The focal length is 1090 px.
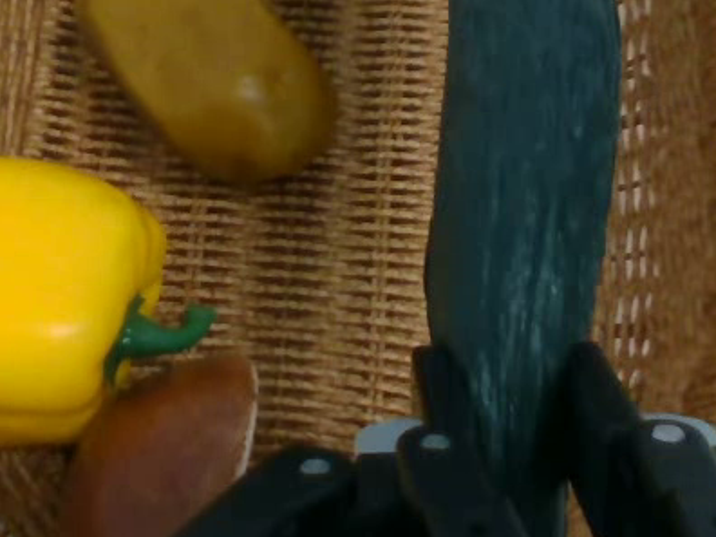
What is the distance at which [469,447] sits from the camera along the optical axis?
0.142 meters

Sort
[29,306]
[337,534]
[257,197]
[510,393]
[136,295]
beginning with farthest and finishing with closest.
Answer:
1. [257,197]
2. [136,295]
3. [29,306]
4. [510,393]
5. [337,534]

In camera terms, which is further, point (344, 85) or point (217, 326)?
point (344, 85)

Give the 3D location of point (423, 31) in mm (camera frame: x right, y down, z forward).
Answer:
(22, -81, 374)

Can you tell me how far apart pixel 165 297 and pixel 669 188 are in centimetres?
15.5

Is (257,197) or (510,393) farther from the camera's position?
(257,197)

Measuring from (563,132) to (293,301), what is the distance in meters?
0.168

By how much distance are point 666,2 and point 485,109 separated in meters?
0.170

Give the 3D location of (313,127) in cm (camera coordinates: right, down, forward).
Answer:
(-1.3, -4.2, 32.6)

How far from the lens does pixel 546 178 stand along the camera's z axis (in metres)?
0.184

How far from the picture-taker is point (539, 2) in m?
0.186

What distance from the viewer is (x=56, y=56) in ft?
1.228

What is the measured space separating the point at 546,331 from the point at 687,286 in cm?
12.7

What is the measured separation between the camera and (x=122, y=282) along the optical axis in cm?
28.0

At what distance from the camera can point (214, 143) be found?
32.0cm

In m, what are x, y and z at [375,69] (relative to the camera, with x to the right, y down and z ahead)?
(0.006, -0.067, 0.370)

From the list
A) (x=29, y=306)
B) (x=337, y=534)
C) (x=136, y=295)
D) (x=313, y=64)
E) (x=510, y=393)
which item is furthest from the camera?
(x=313, y=64)

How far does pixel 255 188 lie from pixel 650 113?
0.124m

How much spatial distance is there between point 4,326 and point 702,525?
0.192m

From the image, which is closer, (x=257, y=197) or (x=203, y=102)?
(x=203, y=102)

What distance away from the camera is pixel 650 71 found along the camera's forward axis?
338mm

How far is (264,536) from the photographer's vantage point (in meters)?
0.127

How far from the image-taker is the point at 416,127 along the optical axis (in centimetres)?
36.0
